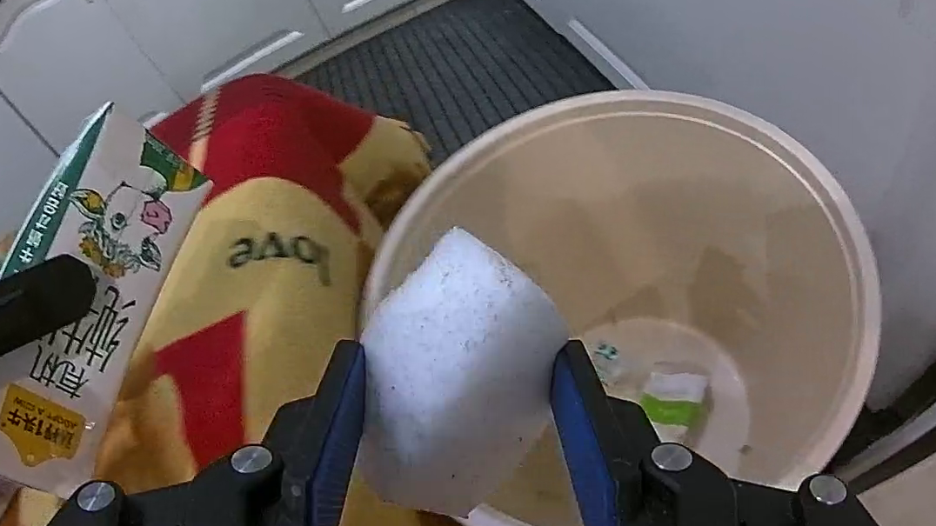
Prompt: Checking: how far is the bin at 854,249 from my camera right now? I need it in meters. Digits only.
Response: 0.203

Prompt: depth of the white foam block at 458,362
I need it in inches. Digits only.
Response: 4.0

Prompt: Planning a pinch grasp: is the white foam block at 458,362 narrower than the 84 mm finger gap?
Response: Yes.

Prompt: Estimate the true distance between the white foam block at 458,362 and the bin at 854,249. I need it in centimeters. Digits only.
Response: 21.8

